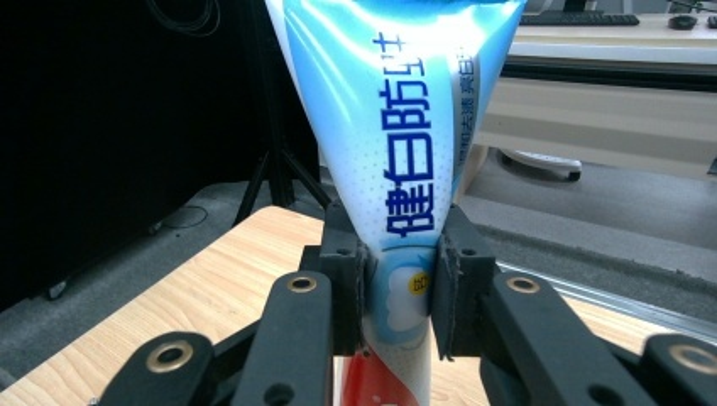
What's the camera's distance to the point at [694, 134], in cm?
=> 109.9 centimetres
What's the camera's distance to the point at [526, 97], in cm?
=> 129.0 centimetres
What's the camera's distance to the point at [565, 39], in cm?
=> 111.6 centimetres
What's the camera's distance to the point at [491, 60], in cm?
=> 8.0 centimetres
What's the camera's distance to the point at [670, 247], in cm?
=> 134.3 centimetres
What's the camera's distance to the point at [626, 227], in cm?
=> 145.5 centimetres
